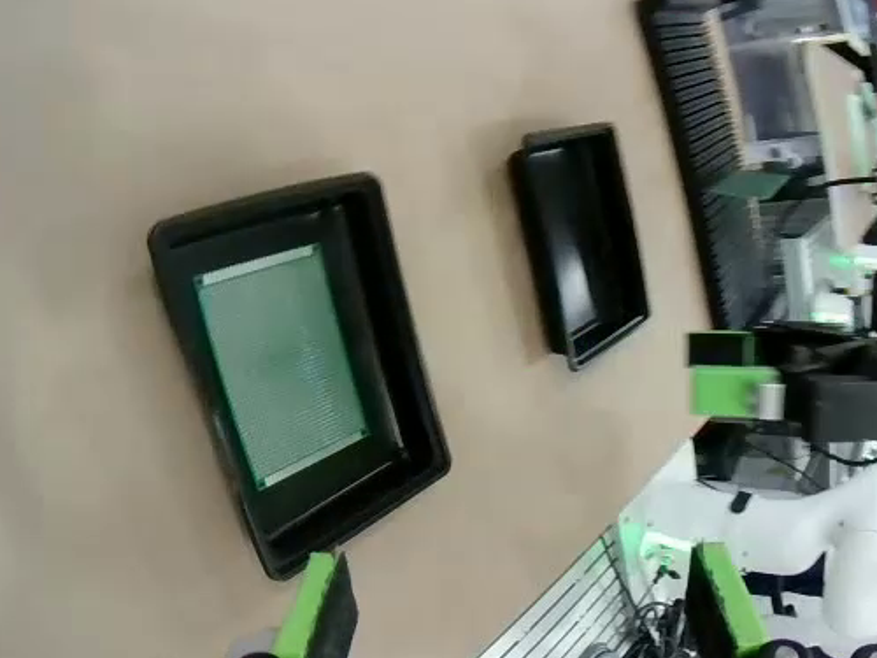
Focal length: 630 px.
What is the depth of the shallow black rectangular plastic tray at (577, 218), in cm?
52.9
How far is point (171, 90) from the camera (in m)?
0.269
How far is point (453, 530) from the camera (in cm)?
43.7
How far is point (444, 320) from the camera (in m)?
0.429
